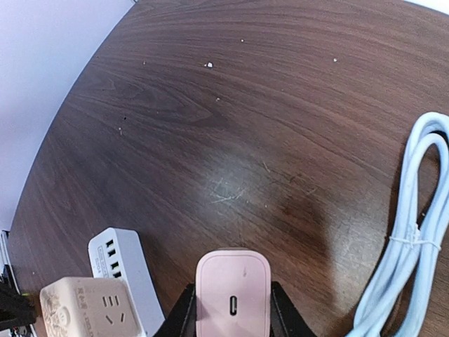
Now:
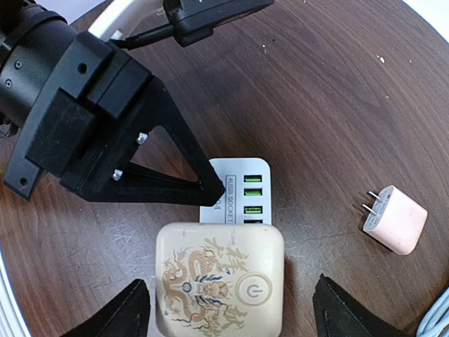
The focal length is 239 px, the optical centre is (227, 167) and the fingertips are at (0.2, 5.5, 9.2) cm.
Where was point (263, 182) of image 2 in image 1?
[114, 244]
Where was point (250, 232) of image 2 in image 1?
[57, 284]
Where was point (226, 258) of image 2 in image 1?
[54, 300]
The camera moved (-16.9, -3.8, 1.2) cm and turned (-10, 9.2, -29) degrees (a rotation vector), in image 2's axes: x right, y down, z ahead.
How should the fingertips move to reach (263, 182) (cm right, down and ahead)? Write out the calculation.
Same point in image 1: (114, 244)
Lens distortion: too large to triangulate
Estimated depth ≈ 16.3 cm
Right of the camera = (x − centre x) × depth / focal length = (263 − 227) × 16.3 / 239 = 2.5 cm
Down from the camera = (y − centre y) × depth / focal length = (182 − 167) × 16.3 / 239 = 1.0 cm
From the fingertips = (right, down, depth) − fingertips = (2.5, 1.0, 16.3) − (0.2, 5.5, 9.2) = (2.3, -4.5, 7.1) cm
Between the fingers? no
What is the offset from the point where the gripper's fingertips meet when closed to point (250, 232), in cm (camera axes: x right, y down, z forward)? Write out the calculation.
Same point in image 1: (57, 284)
Lens distortion: too large to triangulate
Estimated depth ≈ 9.7 cm
Right of the camera = (x − centre x) × depth / focal length = (250 − 227) × 9.7 / 239 = 0.9 cm
Down from the camera = (y − centre y) × depth / focal length = (232 − 167) × 9.7 / 239 = 2.6 cm
From the fingertips = (right, down, depth) − fingertips = (0.9, 2.6, 9.7) − (0.2, 5.5, 9.2) = (0.7, -2.9, 0.5) cm
Between the fingers? no
